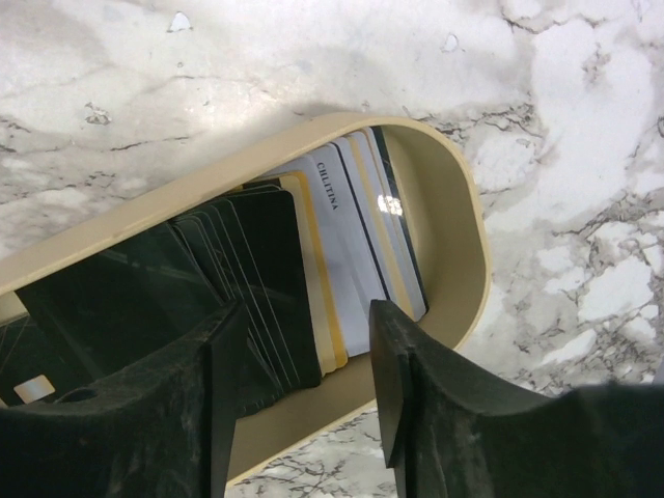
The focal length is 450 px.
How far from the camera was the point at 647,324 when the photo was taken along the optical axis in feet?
0.94

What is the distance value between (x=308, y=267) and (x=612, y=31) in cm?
17.6

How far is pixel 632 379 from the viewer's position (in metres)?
0.30

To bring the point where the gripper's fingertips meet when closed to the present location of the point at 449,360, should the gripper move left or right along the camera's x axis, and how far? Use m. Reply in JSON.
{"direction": "right", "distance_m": 0.032}

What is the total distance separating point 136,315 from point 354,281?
0.08m

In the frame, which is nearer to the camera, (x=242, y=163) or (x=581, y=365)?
(x=242, y=163)

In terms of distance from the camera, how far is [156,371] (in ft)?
0.28

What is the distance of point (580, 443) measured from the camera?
0.117ft

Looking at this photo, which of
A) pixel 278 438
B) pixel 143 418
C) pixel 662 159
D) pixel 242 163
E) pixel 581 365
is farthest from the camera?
pixel 581 365

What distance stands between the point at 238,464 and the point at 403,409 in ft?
0.32

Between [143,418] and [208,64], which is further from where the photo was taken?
[208,64]

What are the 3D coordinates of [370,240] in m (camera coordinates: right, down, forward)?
(0.015, -0.003, 0.171)

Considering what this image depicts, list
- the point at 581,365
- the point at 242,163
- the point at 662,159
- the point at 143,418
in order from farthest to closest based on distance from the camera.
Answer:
the point at 581,365, the point at 662,159, the point at 242,163, the point at 143,418

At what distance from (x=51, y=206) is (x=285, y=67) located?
0.09 meters

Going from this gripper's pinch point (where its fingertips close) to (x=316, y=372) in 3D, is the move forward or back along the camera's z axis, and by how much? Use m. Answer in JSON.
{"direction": "forward", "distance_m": 0.027}

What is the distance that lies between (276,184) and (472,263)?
80mm

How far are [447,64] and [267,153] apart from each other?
9.0 centimetres

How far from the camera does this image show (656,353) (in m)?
0.30

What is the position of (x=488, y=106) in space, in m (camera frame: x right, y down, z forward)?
(0.068, -0.062, 0.195)

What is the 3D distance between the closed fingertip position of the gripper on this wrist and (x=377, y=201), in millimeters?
48

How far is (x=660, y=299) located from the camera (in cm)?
28.1

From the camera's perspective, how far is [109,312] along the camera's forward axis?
14.9 centimetres

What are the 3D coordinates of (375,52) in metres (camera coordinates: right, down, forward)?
(0.016, -0.075, 0.171)

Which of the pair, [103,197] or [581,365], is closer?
[103,197]

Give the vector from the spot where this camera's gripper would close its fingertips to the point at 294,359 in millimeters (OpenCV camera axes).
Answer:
(-7, 23, 22)

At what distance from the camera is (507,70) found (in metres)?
0.19

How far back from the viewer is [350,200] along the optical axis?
0.16 m
